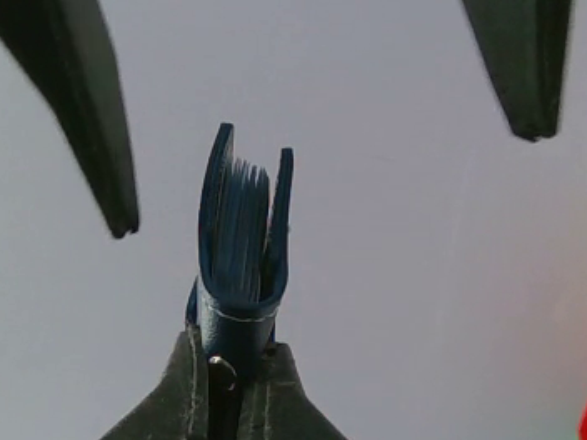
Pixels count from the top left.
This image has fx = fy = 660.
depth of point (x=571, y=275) ~66.4 cm.
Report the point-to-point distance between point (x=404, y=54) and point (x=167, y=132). ~26.5 cm.
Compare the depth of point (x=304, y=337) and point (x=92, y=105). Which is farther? Point (x=304, y=337).
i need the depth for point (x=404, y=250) ~70.3 cm.
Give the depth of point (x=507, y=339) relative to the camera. ~68.2 cm.
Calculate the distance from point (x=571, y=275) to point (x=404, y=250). ~16.9 cm.
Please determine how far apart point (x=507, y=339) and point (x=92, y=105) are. ~63.2 cm.
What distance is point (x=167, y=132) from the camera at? ~72.2 cm.
